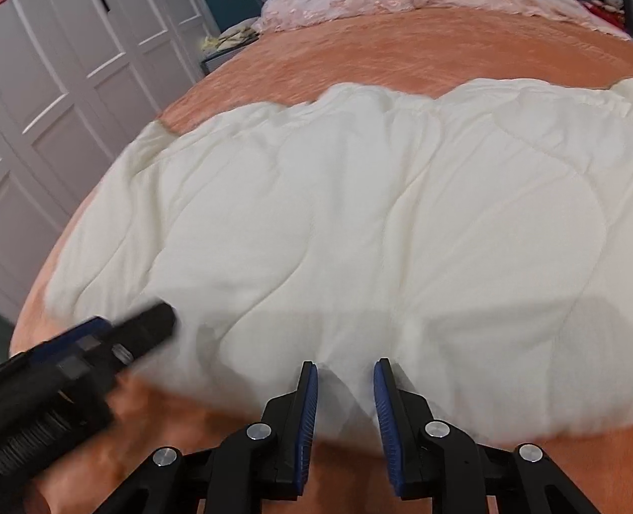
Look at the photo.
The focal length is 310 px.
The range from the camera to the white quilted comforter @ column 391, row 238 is 13.3 cm.
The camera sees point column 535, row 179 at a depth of 11.8 cm.
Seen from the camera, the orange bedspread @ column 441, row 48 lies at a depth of 44.7 cm.
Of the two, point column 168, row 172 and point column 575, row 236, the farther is point column 168, row 172.
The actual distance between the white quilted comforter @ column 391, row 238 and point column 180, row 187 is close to 15.2 cm.
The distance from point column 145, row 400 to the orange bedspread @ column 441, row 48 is 65.1 cm.
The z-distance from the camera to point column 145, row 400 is 16.6 cm.
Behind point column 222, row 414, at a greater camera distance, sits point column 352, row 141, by 2.8 cm.
